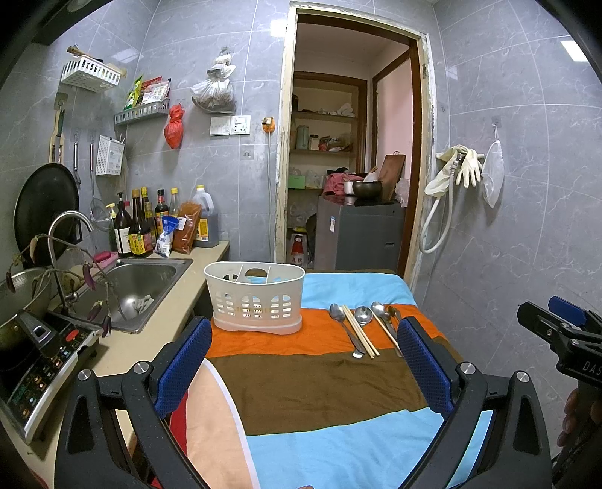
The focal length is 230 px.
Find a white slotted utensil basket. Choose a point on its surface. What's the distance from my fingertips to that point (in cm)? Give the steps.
Where the fingertips would meet: at (301, 314), depth: about 13.1 cm
White slotted utensil basket: at (256, 296), depth: about 39.2 cm
Forward = object depth - fingertip depth = 39.2 - 13.1 = 26.1 cm
Right of the fingertips: about -8.0 cm
Down from the fingertips: about 4.0 cm
Straight-line distance = sqrt(forward^2 + right^2 + down^2) = sqrt(26.1^2 + (-8.0)^2 + 4.0^2) = 27.6 cm
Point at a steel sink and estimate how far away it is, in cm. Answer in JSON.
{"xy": [139, 285], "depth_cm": 71.2}
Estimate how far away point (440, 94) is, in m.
0.813
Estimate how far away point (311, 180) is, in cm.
216.9
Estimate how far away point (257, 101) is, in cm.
79.4
